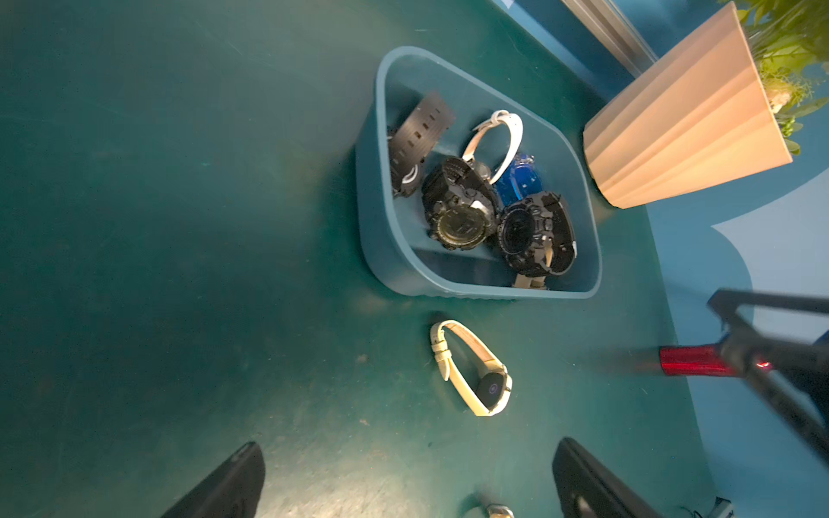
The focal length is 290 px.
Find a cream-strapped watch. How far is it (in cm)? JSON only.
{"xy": [488, 400], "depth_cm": 22.7}
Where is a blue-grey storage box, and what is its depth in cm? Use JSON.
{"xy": [416, 266], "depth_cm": 16.0}
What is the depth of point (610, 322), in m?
0.400
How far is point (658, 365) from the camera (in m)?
0.459
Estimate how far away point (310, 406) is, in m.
0.176
